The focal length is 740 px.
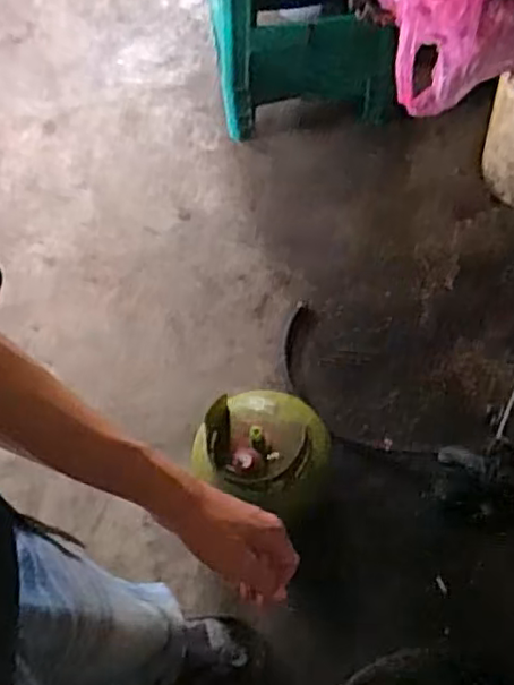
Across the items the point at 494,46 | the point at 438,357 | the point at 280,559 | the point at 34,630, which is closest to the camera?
the point at 34,630

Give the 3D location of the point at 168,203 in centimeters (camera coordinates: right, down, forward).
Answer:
(-21.4, -33.0, 186.1)

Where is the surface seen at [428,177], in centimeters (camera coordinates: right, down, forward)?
(42.2, -39.5, 183.8)

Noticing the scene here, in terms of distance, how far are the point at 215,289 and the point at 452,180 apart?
633 mm

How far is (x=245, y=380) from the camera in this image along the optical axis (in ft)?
5.45

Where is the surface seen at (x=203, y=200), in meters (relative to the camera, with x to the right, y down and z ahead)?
(-0.127, -0.332, 1.837)

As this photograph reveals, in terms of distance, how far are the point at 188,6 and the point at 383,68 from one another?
29.07 inches

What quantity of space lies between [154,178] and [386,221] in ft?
1.95

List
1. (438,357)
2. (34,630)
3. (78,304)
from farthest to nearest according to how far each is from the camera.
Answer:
(78,304) > (438,357) > (34,630)

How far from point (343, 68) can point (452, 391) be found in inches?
31.68

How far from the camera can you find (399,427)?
5.015 ft

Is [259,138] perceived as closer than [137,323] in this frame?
No

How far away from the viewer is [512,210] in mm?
1759

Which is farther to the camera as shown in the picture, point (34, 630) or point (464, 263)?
point (464, 263)

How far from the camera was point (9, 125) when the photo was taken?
2025 millimetres

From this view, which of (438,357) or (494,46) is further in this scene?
(438,357)

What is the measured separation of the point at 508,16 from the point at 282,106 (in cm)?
92.9

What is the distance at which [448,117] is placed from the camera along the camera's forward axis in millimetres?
1807

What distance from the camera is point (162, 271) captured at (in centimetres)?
178.7

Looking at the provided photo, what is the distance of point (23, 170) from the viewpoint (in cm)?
195.0

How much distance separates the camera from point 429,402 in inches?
60.36

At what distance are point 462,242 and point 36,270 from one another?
1.02m

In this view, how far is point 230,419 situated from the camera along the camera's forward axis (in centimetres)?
135.4
